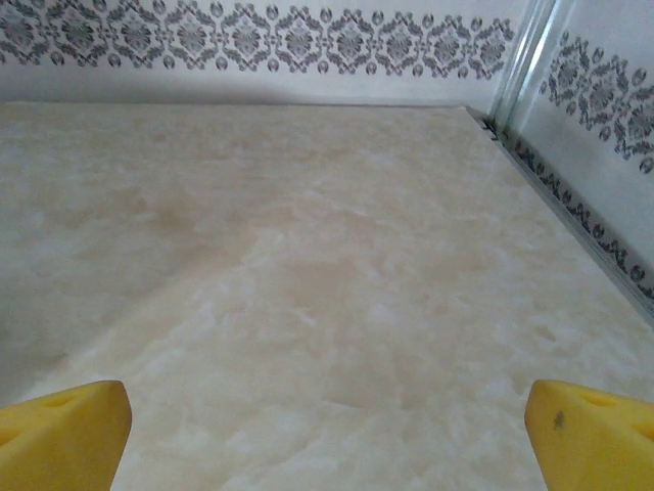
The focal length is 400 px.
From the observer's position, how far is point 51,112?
0.44m

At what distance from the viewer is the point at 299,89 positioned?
1.638ft

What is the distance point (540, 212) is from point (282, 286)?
0.825 feet

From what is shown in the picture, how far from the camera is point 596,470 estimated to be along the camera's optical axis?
0.236 ft

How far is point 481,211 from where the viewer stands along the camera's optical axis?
36.2 centimetres

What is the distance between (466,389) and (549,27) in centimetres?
44.4

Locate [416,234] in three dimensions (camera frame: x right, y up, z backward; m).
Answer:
(0.073, 0.012, -0.331)

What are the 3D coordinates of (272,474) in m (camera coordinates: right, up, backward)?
(-0.026, -0.107, -0.190)

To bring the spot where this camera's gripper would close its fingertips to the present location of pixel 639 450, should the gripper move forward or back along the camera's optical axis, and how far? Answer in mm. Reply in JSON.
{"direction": "back", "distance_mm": 31}

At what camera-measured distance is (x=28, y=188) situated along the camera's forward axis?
337mm

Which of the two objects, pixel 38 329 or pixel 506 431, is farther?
pixel 38 329

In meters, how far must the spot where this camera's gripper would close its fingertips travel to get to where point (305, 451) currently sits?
0.12

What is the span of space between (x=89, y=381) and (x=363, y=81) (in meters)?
0.44

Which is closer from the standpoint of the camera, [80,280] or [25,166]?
[80,280]

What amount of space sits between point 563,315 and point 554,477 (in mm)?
225

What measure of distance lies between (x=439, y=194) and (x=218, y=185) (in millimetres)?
204

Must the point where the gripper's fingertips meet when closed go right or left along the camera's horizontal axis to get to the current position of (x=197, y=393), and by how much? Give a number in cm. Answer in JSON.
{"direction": "left", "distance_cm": 7.1}

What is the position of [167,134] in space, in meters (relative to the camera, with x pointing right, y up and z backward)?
(-0.169, 0.121, -0.422)

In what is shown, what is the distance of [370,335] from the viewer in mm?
255

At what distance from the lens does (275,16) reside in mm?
444

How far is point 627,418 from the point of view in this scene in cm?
7.1

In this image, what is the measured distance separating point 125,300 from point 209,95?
1.048 feet

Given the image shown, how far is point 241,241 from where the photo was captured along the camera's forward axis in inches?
12.15

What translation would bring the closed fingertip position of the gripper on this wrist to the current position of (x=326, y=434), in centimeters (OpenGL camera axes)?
(-0.1, -6.0, -11.3)

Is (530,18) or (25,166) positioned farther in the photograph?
(530,18)

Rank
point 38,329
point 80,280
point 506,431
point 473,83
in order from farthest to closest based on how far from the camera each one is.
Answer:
point 473,83 → point 80,280 → point 38,329 → point 506,431

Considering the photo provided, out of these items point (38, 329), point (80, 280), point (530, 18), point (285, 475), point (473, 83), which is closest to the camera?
point (285, 475)
